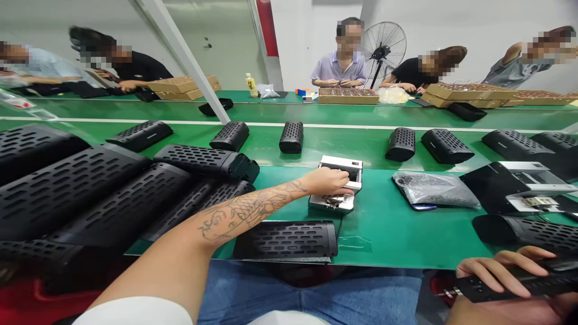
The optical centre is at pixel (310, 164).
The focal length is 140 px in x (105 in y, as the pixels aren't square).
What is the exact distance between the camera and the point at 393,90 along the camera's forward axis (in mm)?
1099

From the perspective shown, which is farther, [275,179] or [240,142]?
[240,142]

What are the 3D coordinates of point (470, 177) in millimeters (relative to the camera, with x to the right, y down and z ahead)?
(641, 71, 570)

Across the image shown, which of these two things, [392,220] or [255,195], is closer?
[255,195]

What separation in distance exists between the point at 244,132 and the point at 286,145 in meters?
0.285

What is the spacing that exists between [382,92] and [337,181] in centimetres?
125.6

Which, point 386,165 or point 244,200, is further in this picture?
point 386,165

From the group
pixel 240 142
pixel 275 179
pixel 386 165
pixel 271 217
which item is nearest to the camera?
pixel 271 217

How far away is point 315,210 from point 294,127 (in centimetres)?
49.2

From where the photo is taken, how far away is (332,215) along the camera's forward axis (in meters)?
0.452

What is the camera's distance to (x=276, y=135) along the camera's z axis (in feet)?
2.604

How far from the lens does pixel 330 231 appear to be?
33.2cm

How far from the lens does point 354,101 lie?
113.4 centimetres

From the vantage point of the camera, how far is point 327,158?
0.434 metres

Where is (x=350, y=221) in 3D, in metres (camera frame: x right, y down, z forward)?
(0.123, 0.234, 0.442)

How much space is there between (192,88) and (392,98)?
5.223 ft

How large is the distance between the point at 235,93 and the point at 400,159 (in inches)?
53.62

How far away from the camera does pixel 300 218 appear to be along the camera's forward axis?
45.3cm

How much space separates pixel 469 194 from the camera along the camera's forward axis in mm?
463

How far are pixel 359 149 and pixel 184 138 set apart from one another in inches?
40.16

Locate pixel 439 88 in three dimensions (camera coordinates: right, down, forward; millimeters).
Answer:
(958, -754, 1055)

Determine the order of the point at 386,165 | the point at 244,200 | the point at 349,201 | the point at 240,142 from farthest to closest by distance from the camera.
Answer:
the point at 240,142 → the point at 386,165 → the point at 349,201 → the point at 244,200

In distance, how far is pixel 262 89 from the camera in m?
1.255
